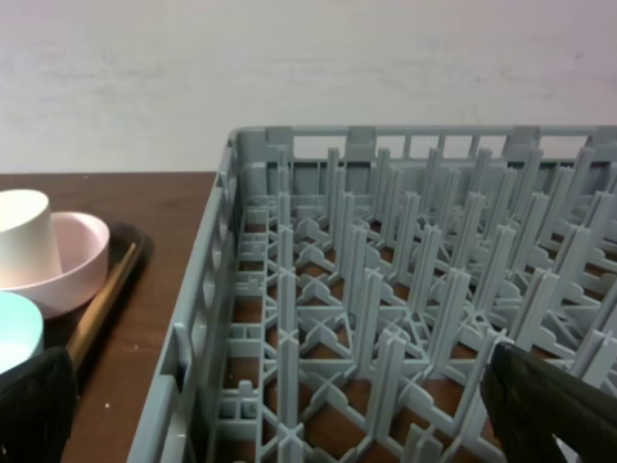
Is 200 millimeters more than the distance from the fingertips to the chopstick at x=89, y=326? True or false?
false
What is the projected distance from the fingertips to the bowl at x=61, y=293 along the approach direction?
204 millimeters
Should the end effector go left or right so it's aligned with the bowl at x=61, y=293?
left
